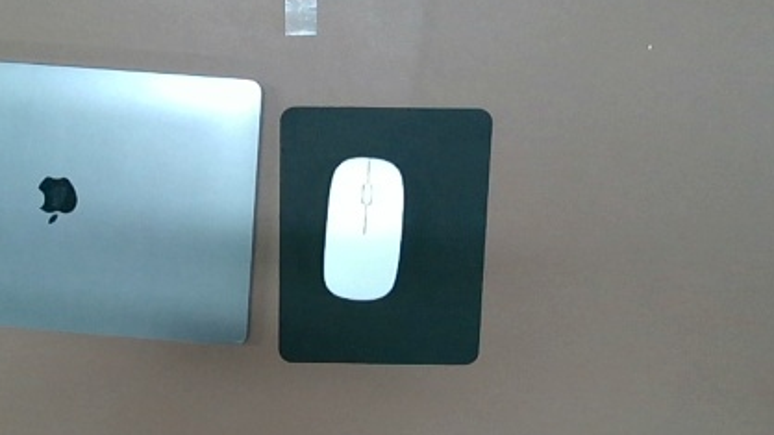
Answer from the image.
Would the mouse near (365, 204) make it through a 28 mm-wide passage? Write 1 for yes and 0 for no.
0

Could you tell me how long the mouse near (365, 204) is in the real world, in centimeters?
That's around 11.5 cm.

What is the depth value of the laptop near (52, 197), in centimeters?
Roughly 56.4 cm.

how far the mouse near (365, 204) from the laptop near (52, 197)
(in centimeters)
It's about 24.6 cm.

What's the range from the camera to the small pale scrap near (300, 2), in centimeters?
54.2 cm or so.

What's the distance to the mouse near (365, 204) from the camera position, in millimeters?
It's 567 mm away.

